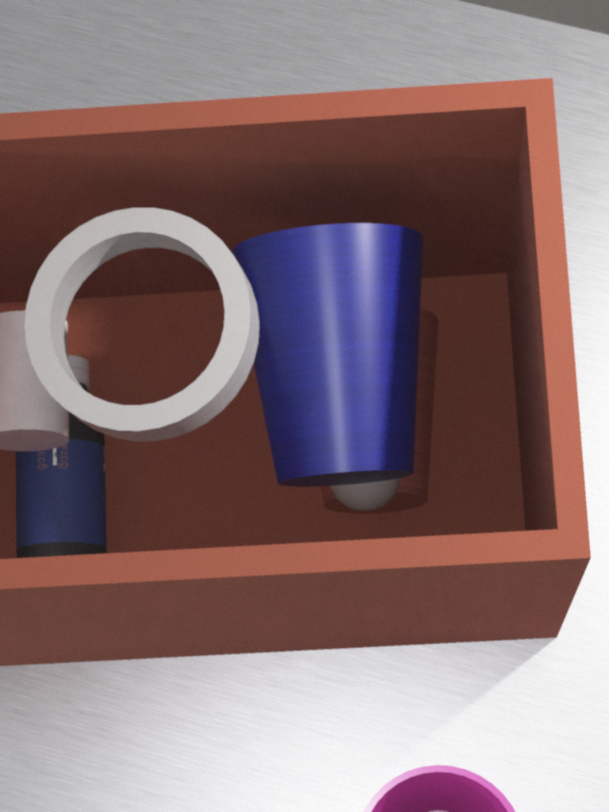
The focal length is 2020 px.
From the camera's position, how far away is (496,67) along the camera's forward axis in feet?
3.511

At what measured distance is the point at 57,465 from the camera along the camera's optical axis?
98.2 cm

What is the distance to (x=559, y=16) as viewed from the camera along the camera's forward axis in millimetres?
1915

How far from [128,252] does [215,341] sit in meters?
0.080

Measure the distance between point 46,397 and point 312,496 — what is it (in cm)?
14.8

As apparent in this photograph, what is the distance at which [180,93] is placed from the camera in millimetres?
1077

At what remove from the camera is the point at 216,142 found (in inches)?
33.52

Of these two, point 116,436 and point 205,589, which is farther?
point 116,436

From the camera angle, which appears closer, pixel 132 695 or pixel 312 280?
pixel 312 280

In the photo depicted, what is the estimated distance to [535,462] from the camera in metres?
0.894

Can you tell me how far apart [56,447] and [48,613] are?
144 mm

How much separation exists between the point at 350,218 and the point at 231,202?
0.201 feet

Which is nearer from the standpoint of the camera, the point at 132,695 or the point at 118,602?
the point at 118,602

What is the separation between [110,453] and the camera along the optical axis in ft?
3.369

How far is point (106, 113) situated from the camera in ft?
2.752

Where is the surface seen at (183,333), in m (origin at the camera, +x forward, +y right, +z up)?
(1.041, -0.062, 0.037)

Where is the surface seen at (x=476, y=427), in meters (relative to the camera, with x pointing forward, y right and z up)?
(1.019, 0.087, -0.011)
